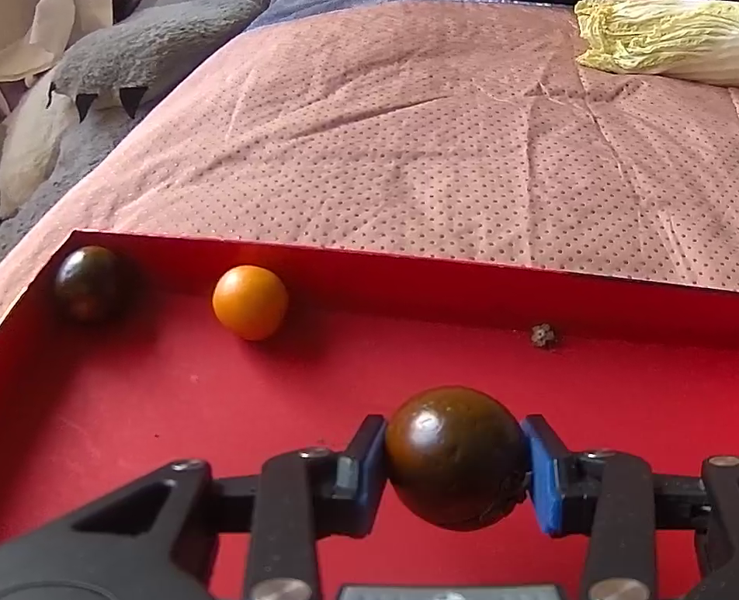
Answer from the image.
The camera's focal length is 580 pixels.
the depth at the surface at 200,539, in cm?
Depth: 8.6 centimetres.
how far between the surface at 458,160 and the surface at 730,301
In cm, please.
They're about 18.4 centimetres apart.
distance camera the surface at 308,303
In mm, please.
Close to 257 millimetres.
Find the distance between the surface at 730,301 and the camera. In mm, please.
It's 212 millimetres away.
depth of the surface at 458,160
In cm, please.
Approximately 34.0 centimetres.
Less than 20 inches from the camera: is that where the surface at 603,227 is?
yes
